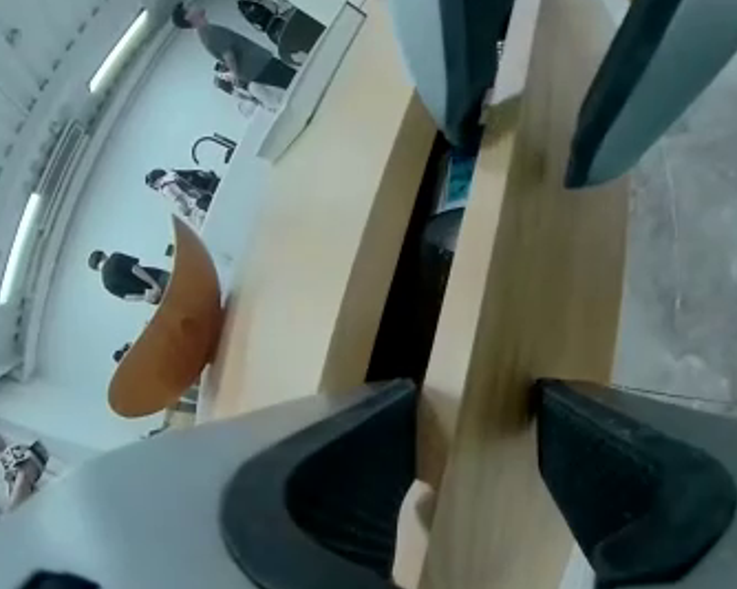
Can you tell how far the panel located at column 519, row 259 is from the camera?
roughly 9.5 centimetres
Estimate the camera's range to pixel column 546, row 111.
roughly 9.4 centimetres
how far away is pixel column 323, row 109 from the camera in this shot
roughly 28.1 centimetres
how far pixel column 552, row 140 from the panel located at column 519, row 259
roughly 4.8 centimetres
